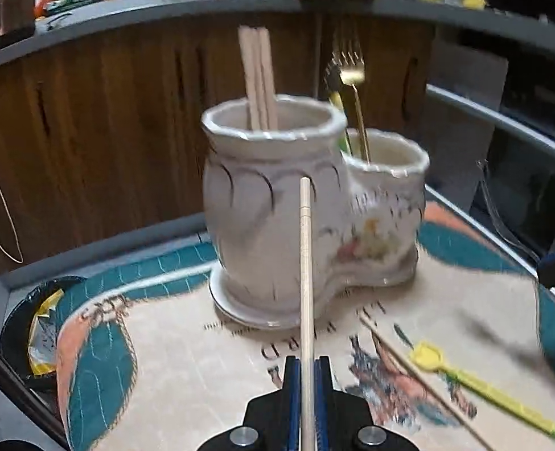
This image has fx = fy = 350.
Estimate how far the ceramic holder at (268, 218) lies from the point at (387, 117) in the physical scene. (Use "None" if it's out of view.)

Around 74.4 cm.

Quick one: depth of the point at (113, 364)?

Around 22.5 cm.

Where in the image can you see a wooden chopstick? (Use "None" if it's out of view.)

(305, 264)

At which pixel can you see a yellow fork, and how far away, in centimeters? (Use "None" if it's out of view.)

(479, 386), 20.2 cm

